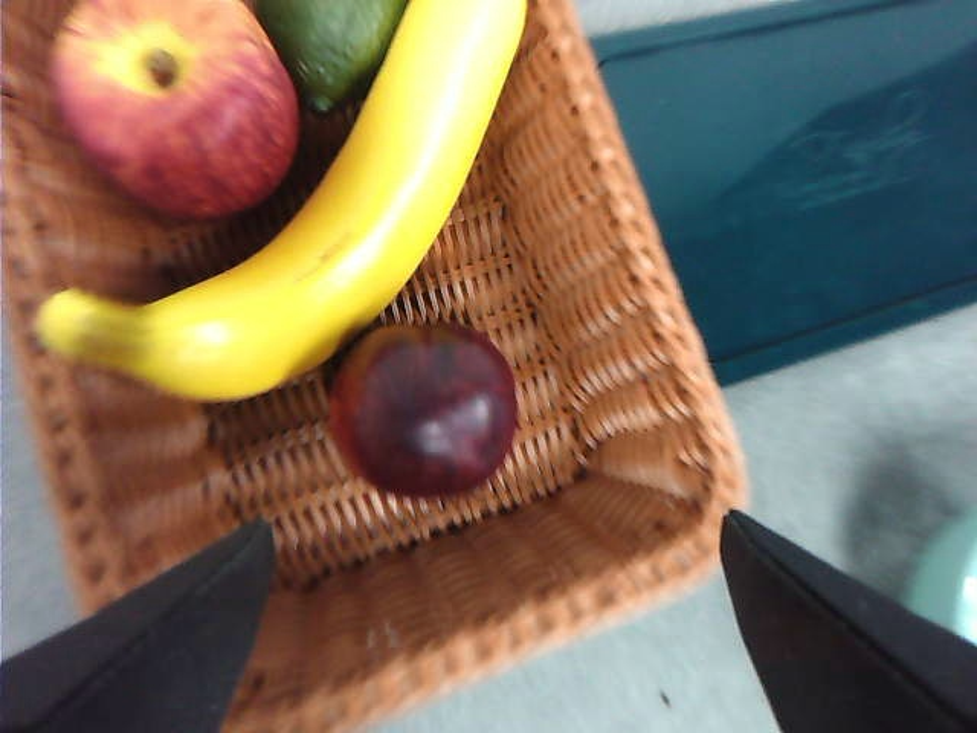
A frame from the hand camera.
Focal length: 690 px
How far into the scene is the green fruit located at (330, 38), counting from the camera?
It's roughly 23.5 centimetres from the lens.

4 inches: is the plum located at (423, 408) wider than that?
No

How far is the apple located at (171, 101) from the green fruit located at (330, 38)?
About 6.1 centimetres.

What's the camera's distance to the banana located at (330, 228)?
It's about 22.8 centimetres away.

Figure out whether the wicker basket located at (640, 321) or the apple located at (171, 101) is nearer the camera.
Looks like the apple.

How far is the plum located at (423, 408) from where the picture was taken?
The plum located at (423, 408) sits about 20.3 centimetres away.

